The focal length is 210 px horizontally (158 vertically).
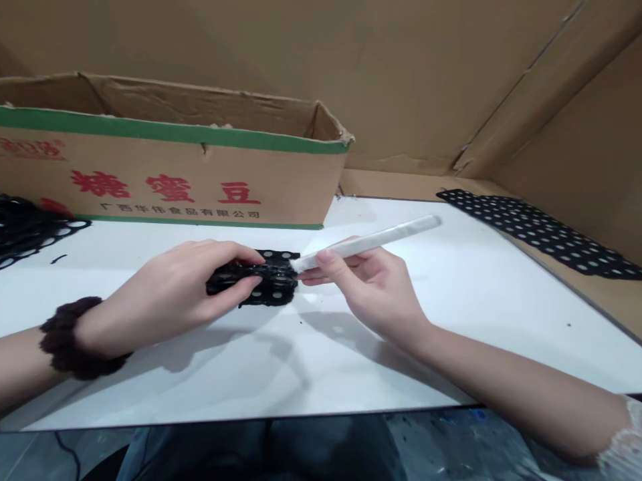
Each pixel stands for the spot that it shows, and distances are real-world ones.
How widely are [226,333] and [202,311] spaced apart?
71mm

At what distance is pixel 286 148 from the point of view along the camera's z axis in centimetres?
21.0

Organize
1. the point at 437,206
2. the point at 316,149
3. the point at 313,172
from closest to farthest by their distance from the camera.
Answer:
1. the point at 316,149
2. the point at 313,172
3. the point at 437,206

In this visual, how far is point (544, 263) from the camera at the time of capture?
34.3 centimetres

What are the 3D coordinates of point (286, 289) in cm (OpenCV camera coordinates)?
(-4.0, 7.3, 23.2)

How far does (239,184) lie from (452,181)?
0.569 meters

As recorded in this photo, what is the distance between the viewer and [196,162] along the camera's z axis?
0.215 meters

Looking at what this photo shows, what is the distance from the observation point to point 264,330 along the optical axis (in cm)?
19.2

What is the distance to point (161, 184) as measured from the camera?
9.23 inches

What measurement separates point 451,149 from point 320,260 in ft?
1.962

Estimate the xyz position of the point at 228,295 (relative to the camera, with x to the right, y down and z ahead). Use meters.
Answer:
(-0.070, 0.055, 0.151)

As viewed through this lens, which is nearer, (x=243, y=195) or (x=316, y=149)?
(x=316, y=149)

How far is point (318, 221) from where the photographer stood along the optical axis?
12.91 inches

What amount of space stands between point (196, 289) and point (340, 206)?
0.337m

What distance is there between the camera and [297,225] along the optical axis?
325mm

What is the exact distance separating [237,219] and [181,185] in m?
0.085

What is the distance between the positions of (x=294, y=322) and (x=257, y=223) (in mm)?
189

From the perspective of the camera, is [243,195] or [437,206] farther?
[437,206]

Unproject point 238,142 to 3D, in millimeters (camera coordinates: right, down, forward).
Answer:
(-81, -125, 201)

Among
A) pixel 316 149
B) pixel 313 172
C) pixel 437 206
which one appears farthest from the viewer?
pixel 437 206

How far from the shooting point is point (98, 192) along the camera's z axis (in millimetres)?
238

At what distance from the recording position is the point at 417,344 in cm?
14.5
